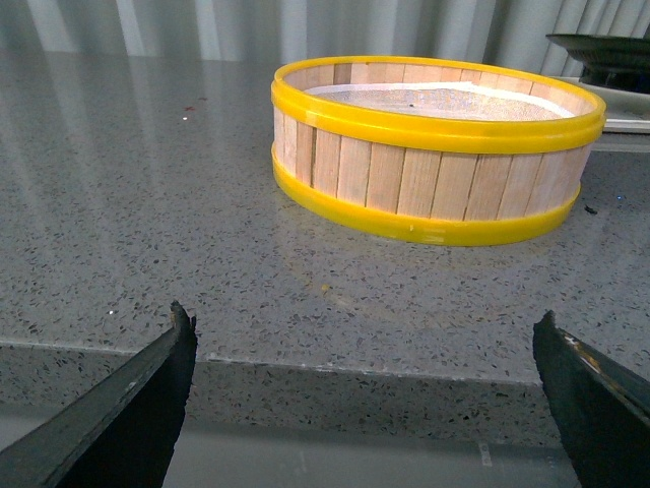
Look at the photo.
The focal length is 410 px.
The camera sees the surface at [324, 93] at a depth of 35 centimeters.
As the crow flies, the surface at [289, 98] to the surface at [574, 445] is 21 centimeters.
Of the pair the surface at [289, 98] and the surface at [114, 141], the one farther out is the surface at [114, 141].
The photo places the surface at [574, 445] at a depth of 9 centimeters.
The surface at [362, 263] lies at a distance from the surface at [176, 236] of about 10 centimeters.
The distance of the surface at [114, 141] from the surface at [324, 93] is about 19 centimeters.
